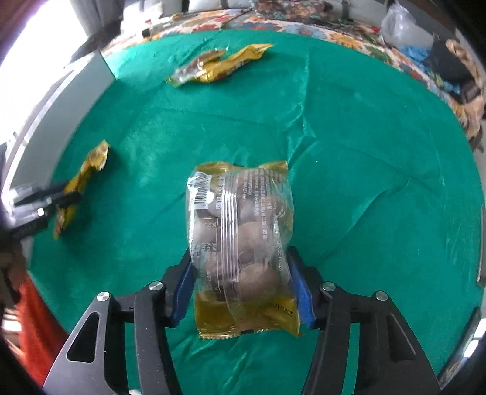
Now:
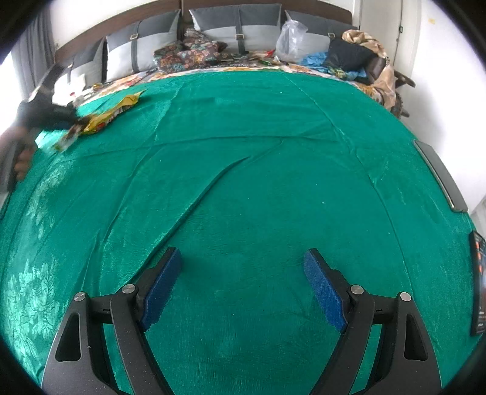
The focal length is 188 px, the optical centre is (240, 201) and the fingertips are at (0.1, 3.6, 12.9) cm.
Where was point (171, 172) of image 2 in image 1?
[330, 182]
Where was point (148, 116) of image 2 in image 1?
[284, 86]
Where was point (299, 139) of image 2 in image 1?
[419, 181]
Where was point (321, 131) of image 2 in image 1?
[432, 176]
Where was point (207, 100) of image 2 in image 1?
[347, 90]
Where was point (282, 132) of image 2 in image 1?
[410, 167]
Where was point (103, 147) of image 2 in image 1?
[232, 110]
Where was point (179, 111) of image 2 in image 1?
[319, 93]
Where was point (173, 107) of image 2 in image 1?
[311, 83]
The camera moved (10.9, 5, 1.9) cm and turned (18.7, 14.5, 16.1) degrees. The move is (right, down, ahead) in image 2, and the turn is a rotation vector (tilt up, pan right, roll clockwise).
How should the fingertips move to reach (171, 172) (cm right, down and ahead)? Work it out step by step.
Same point in image 1: (330, 182)
Lens distortion: too large to triangulate
Depth by eye ≈ 16.8 cm
Right of the camera ≈ -6.6 cm
Down from the camera ≈ -2.7 cm
Offset = (right, down, depth) − fingertips = (-6.6, -2.7, 16.8) − (0.1, 3.6, 12.9) = (-6.7, -6.3, 3.9) cm
Would the fingertips close on that exact spot? no
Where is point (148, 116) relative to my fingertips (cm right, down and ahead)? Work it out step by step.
Same point in image 1: (284, 86)
Lens distortion: too large to triangulate
Depth by eye ≈ 24.9 cm
Right of the camera ≈ -14.5 cm
Down from the camera ≈ -13.3 cm
Offset = (right, down, depth) − fingertips = (-14.5, -13.3, 24.9) − (0.1, 3.6, 12.9) = (-14.6, -16.9, 12.0) cm
Would the fingertips close on that exact spot? no
